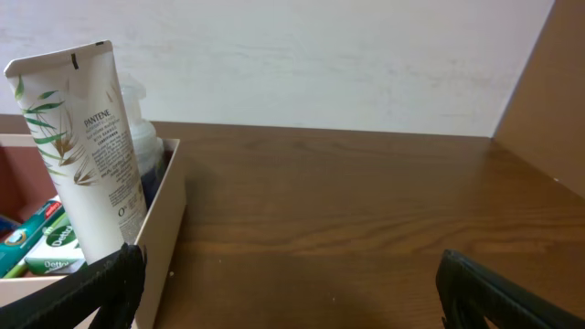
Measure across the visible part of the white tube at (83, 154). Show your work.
True span: about 5.7 cm
Edge pixels: (45, 163), (132, 144)
Apparent span = sqrt((132 - 45)^2 + (163 - 144)^2) = 89 px
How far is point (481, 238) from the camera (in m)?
0.374
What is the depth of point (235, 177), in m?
0.446
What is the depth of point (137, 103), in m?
0.265
